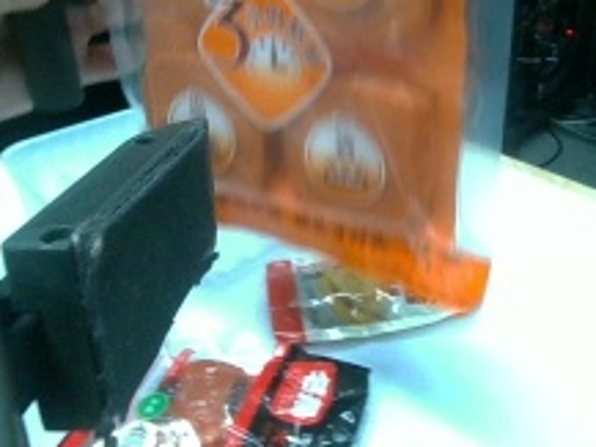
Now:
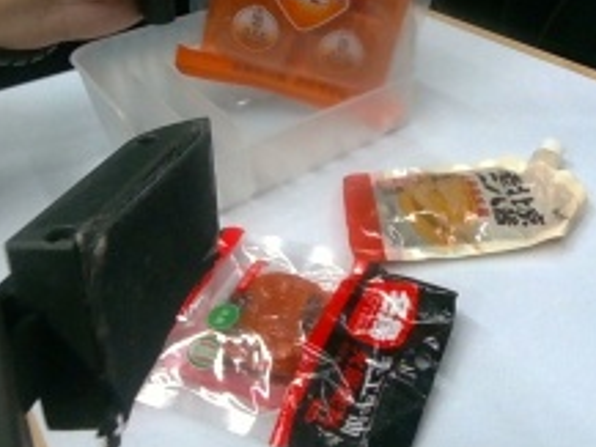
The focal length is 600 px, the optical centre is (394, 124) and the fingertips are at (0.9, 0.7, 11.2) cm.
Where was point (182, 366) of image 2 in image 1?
out of view
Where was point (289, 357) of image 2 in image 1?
[216, 440]
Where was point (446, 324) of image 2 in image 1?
[361, 399]
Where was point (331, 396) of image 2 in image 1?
out of view
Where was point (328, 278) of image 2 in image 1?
[252, 362]
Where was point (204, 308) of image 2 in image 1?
[136, 399]
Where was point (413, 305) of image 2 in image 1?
[331, 383]
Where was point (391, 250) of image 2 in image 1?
[311, 332]
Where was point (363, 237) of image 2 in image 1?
[285, 321]
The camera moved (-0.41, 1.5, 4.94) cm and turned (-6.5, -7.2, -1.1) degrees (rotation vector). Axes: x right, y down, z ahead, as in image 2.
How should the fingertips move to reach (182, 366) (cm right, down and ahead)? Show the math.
Match in image 1: out of view, so can't triangulate
Depth: about 29.2 cm
Right of the camera = (x - centre x) * depth / focal length = (182 - 394) * 29.2 / 600 = -10.3 cm
Down from the camera = (y - centre y) * depth / focal length = (366 - 124) * 29.2 / 600 = 11.8 cm
From the fingertips = (right, down, depth) - fingertips = (-10.3, 11.8, 29.2) - (0.9, 0.7, 11.2) = (-11.2, 11.1, 18.0) cm
Between the fingers? no
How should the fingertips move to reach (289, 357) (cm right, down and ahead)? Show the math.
Match in image 1: (216, 440)
Lens distortion: small
Corrected for the turn = (216, 440) rotated by (6.5, 7.2, 1.1) degrees = (297, 348)
Disparity in y = 348 - 357 = -9 px, too small to triangulate
Depth: about 29.0 cm
Right of the camera = (x - centre x) * depth / focal length = (289 - 394) * 29.0 / 600 = -5.1 cm
Down from the camera = (y - centre y) * depth / focal length = (357 - 124) * 29.0 / 600 = 11.3 cm
From the fingertips = (right, down, depth) - fingertips = (-5.1, 11.3, 29.0) - (0.9, 0.7, 11.2) = (-6.0, 10.6, 17.8) cm
Between the fingers? no
